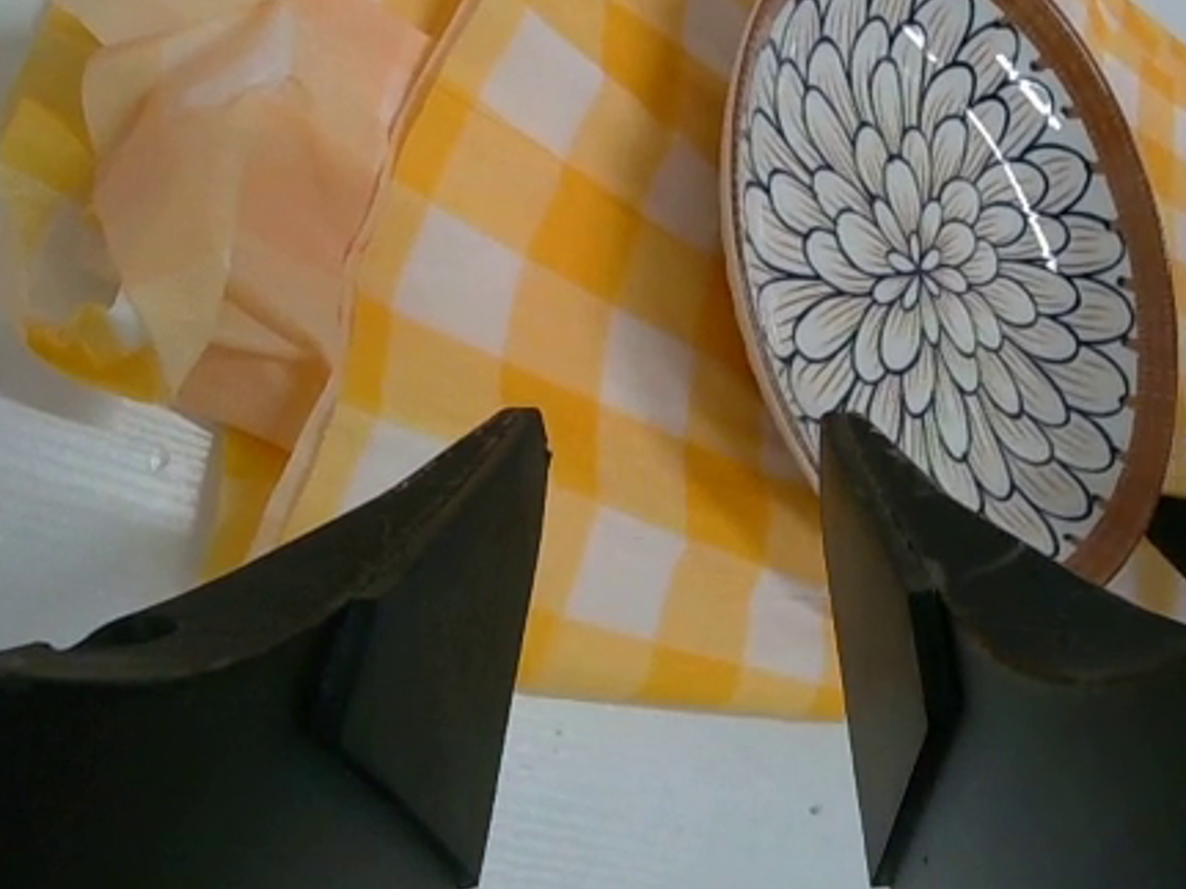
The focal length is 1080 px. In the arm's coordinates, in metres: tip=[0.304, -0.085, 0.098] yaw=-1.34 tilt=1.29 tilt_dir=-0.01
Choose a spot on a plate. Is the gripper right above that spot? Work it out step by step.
Plate: at (939, 235)
Spot straight below the gripper: (442, 501)
Gap right in the picture ≈ 0.160 m
Gap up in the picture ≈ 0.099 m
Picture right, in the arm's axes = (cos(yaw), sin(yaw)) = (cos(-1.34), sin(-1.34)) = (0.229, -0.973)
Picture up, in the arm's axes = (-sin(yaw), cos(yaw)) = (0.973, 0.229)
Move = gap right × picture right + gap up × picture up = 0.160 × (0.229, -0.973) + 0.099 × (0.973, 0.229) = (0.133, -0.133) m
New position = tip + move = (0.304, -0.085) + (0.133, -0.133) = (0.437, -0.218) m
Length of the move = √(0.133² + (-0.133)²) = 0.188 m
Lined up (within 0.02 m)? 0.188 ≥ 0.02, so no
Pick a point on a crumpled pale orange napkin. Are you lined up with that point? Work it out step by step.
Crumpled pale orange napkin: at (210, 194)
Spot straight below the gripper: (442, 501)
Gap right in the picture ≈ -0.052 m
Gap up in the picture ≈ 0.044 m
Picture right, in the arm's axes = (cos(yaw), sin(yaw)) = (cos(-1.34), sin(-1.34)) = (0.229, -0.973)
Picture up, in the arm's axes = (-sin(yaw), cos(yaw)) = (0.973, 0.229)
Move = gap right × picture right + gap up × picture up = -0.052 × (0.229, -0.973) + 0.044 × (0.973, 0.229) = (0.031, 0.061) m
New position = tip + move = (0.304, -0.085) + (0.031, 0.061) = (0.335, -0.024) m
Length of the move = √(0.031² + 0.061²) = 0.068 m
Lined up (within 0.02 m)? 0.068 ≥ 0.02, so no
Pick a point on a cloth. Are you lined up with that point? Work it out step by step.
Cloth: at (540, 249)
Spot straight below the gripper: (442, 501)
Gap right in the picture ≈ 0.020 m
Gap up in the picture ≈ 0.058 m
Picture right, in the arm's axes = (cos(yaw), sin(yaw)) = (cos(-1.34), sin(-1.34)) = (0.229, -0.973)
Picture up, in the arm's axes = (-sin(yaw), cos(yaw)) = (0.973, 0.229)
Move = gap right × picture right + gap up × picture up = 0.020 × (0.229, -0.973) + 0.058 × (0.973, 0.229) = (0.061, -0.006) m
New position = tip + move = (0.304, -0.085) + (0.061, -0.006) = (0.365, -0.091) m
Length of the move = √(0.061² + (-0.006)²) = 0.061 m
Lined up (within 0.02 m)? 0.061 ≥ 0.02, so no
